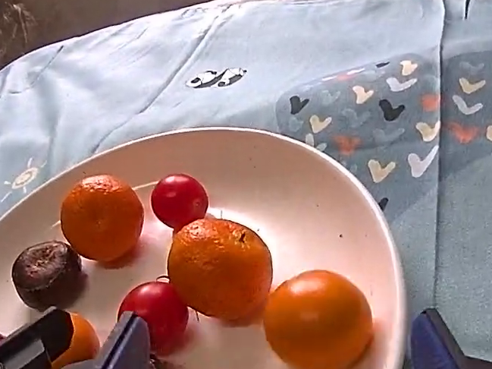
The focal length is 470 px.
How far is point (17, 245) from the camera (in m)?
0.257
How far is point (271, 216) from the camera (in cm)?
23.3
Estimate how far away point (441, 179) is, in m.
0.218
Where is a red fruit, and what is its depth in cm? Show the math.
Location: (177, 198)
Edge pixels: (153, 212), (203, 187)
Size in pixels = √((203 − 153)² + (212 − 187)²) = 56 px
Real size ≈ 3.0 cm
Depth = focal length × real size ÷ size in pixels = 470 × 3.0 ÷ 56 = 25.2 cm
